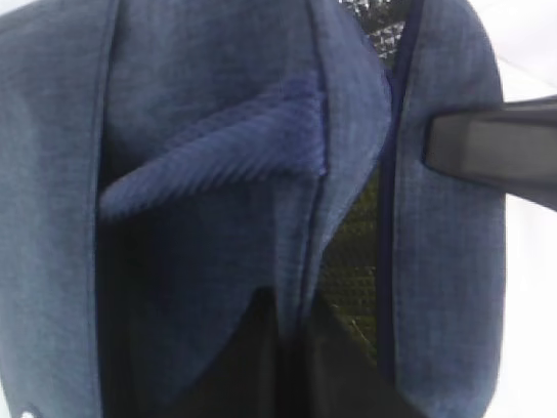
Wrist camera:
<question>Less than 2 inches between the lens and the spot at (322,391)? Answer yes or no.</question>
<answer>no</answer>
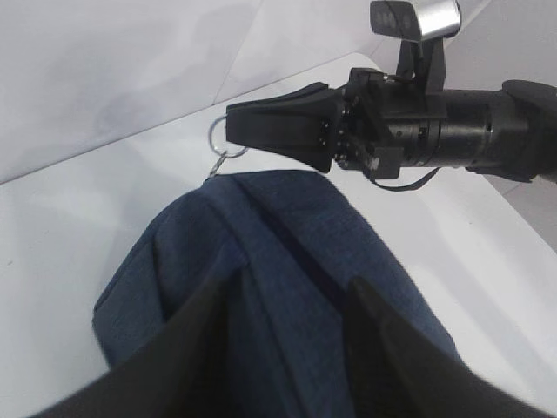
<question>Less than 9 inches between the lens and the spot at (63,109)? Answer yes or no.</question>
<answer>no</answer>
